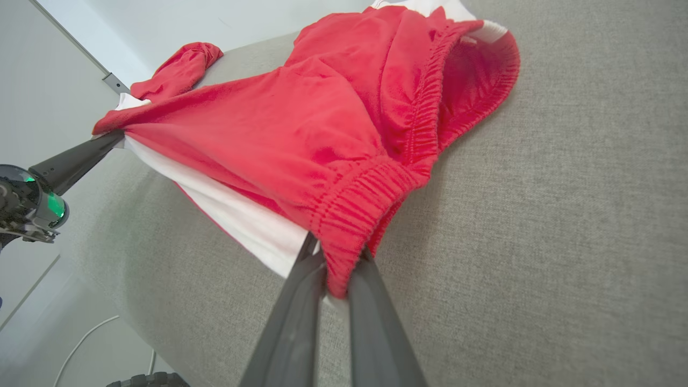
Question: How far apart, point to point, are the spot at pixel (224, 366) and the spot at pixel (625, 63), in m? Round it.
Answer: The distance from the spot at pixel (224, 366) to the spot at pixel (625, 63) is 0.31 meters.

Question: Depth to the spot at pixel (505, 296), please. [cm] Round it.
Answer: In camera coordinates, the spot at pixel (505, 296) has a depth of 12 centimeters.

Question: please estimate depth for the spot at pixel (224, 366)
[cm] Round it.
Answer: The camera is separated from the spot at pixel (224, 366) by 16 centimeters.

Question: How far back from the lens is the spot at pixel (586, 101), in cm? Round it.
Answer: Measured from the camera, the spot at pixel (586, 101) is 15 centimeters away.

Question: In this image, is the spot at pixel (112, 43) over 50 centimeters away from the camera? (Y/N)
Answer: Y

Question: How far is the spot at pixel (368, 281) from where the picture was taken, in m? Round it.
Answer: The distance from the camera to the spot at pixel (368, 281) is 0.07 meters.

